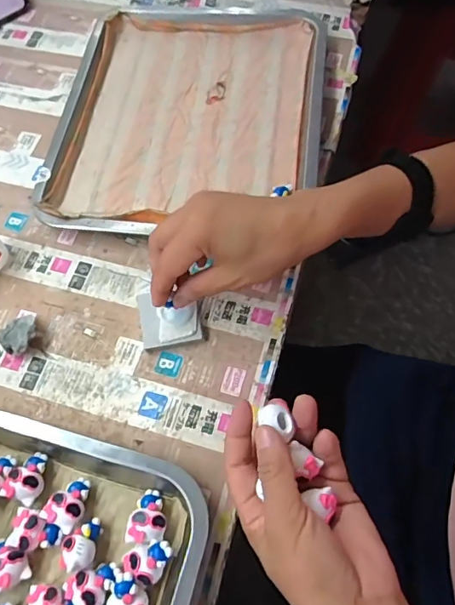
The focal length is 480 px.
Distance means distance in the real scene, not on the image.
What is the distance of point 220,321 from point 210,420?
0.085m

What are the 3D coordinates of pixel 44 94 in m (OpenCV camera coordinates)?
(-0.201, -0.229, 0.530)

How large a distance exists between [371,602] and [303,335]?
0.898 metres

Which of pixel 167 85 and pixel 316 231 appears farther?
pixel 167 85

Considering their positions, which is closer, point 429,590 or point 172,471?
point 172,471

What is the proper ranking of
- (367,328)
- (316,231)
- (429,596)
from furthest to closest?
(367,328) → (429,596) → (316,231)

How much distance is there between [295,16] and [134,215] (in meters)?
0.302

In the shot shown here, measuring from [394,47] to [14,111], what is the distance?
1030 mm

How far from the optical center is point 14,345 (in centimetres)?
38.7

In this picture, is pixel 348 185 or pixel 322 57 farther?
pixel 322 57

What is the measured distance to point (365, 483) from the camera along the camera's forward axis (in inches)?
20.34

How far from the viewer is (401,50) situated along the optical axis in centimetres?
121.3

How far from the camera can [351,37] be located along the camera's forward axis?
0.539m

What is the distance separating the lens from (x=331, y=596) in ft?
0.817

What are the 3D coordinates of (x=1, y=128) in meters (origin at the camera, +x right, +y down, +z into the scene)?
(-0.242, -0.186, 0.513)

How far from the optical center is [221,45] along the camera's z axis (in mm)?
542

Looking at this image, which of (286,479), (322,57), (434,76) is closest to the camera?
(286,479)

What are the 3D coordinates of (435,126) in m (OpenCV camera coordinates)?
(0.639, -0.541, 1.475)

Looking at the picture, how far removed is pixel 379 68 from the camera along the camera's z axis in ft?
4.174

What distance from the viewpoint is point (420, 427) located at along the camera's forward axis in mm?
527

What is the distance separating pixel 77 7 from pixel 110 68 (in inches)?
4.50

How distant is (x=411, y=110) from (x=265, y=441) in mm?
1409

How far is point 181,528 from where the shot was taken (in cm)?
32.9
